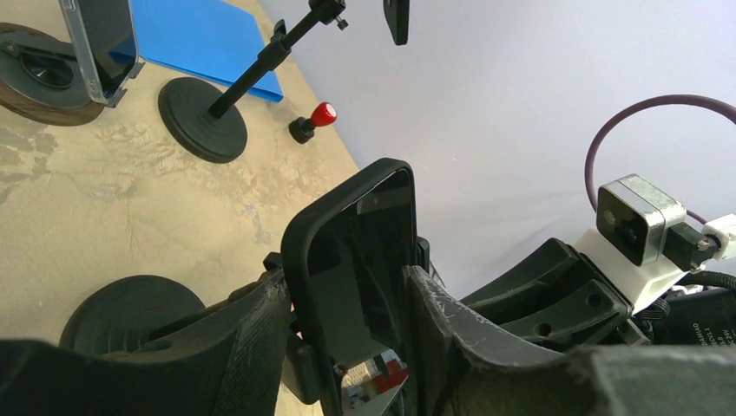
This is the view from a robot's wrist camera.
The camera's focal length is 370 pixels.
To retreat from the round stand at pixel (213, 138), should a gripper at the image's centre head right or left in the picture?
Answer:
Right.
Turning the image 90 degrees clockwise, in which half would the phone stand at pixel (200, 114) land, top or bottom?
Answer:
Top.
